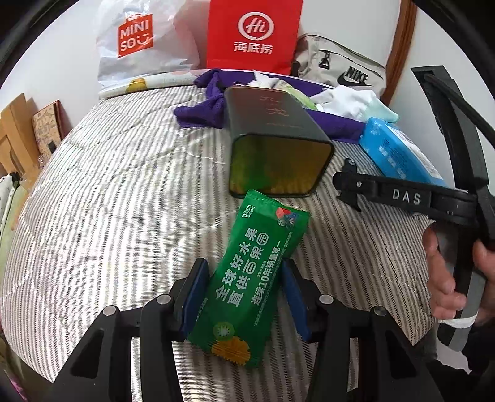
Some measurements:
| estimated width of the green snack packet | 4 cm |
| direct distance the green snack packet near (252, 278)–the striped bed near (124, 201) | 13 cm |
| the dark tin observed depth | 12 cm |
